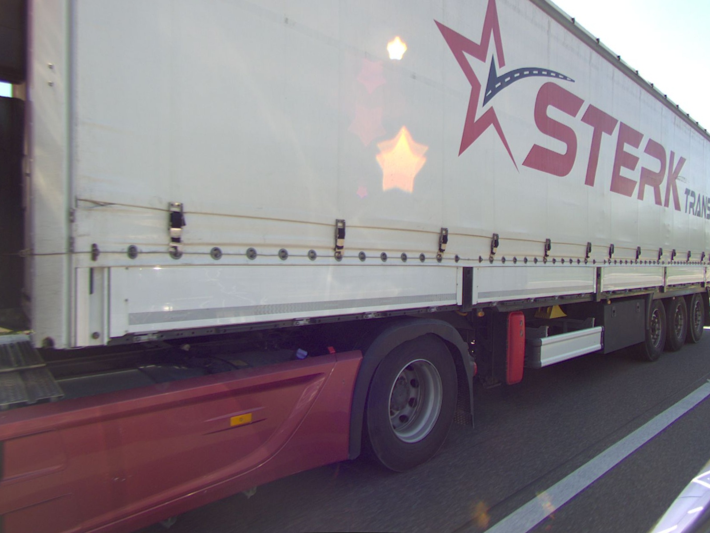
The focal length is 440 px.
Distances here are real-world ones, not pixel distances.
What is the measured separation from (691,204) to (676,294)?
1552 millimetres

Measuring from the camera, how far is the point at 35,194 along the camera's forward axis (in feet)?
5.65

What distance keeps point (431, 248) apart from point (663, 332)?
6.01 metres

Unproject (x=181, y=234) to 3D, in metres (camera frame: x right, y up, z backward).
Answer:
(-0.84, 0.15, -2.12)

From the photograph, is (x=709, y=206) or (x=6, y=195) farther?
(x=709, y=206)

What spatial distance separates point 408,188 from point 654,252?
5319mm

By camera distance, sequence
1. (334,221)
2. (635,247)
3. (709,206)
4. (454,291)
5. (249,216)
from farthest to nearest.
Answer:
1. (709,206)
2. (635,247)
3. (454,291)
4. (334,221)
5. (249,216)

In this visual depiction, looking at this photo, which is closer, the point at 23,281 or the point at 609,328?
the point at 23,281

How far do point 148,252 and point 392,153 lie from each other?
1661 millimetres

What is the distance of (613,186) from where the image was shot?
5403mm

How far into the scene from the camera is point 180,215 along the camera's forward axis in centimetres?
211

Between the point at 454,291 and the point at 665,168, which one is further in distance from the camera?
the point at 665,168

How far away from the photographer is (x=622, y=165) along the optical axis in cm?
563

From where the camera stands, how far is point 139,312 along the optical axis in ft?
6.52

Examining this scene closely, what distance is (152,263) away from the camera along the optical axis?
203cm

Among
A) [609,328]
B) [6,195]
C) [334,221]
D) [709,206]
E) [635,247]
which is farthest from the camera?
[709,206]

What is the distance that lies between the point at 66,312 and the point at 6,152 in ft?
2.08

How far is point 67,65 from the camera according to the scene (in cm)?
178

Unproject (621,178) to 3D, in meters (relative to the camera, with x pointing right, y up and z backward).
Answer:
(3.42, 1.09, -5.66)

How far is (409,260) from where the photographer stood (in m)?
3.15

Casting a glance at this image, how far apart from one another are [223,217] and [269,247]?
28 cm

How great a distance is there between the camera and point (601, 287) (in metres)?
5.25

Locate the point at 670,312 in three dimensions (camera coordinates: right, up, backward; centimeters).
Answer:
(519, -71, -727)
